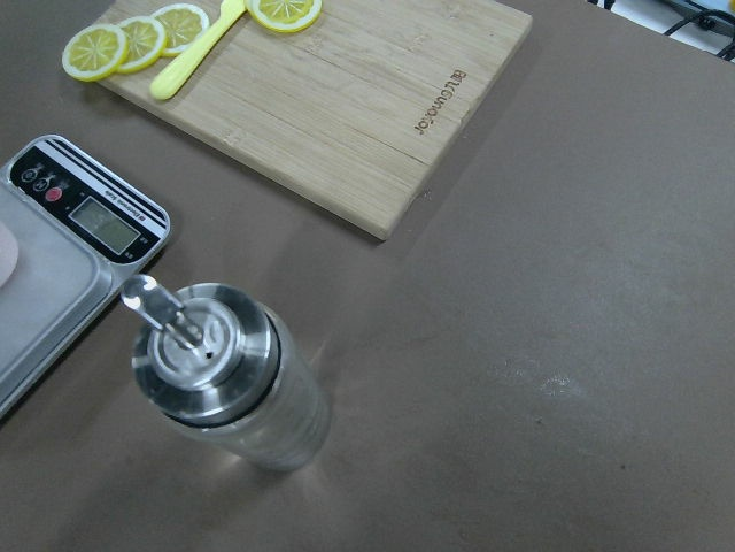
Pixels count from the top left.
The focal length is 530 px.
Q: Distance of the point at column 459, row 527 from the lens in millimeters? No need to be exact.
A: Approximately 314 millimetres.
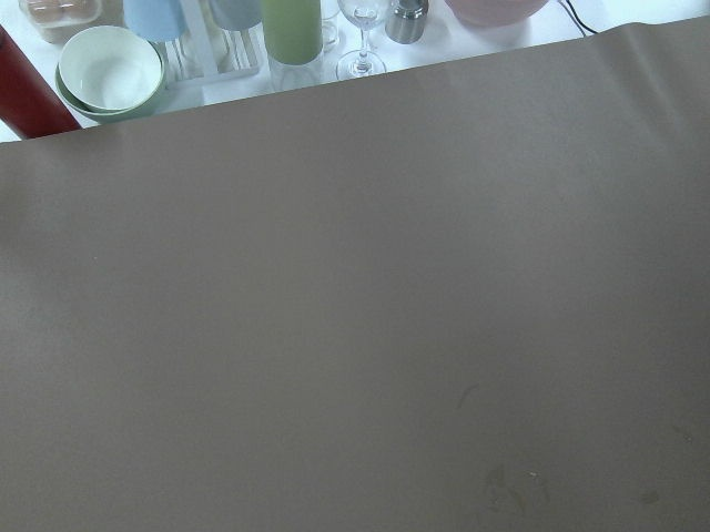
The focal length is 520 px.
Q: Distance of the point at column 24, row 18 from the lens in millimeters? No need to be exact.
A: Approximately 703 millimetres.
